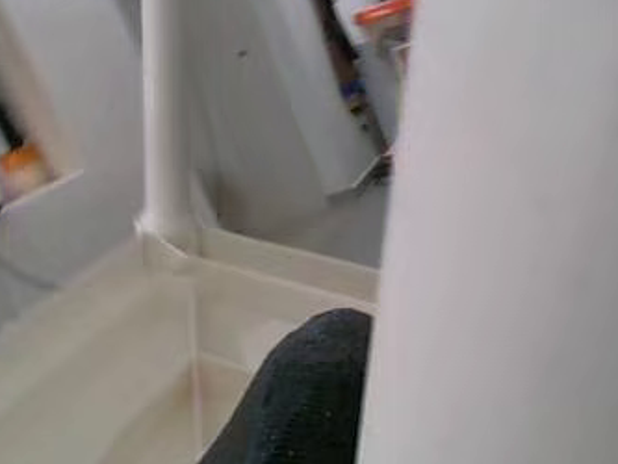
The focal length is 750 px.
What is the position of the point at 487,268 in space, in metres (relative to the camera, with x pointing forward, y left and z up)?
(0.063, -0.015, -0.003)

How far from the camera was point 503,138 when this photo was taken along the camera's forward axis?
0.204ft

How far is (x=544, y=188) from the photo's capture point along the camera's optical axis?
0.199 ft

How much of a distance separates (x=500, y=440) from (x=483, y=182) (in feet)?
0.074

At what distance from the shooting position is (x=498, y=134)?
6.2 centimetres

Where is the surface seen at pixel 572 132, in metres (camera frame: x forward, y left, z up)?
(0.059, -0.021, 0.008)

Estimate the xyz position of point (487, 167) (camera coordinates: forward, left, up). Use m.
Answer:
(0.063, -0.015, 0.005)

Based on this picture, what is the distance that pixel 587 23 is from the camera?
59 mm

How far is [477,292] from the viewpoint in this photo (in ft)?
0.210

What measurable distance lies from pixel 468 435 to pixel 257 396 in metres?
0.022

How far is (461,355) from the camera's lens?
65 millimetres

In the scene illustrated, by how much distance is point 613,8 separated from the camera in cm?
5.8

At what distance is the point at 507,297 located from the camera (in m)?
0.063

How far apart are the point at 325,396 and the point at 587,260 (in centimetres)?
2.8

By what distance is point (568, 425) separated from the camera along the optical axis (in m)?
0.062
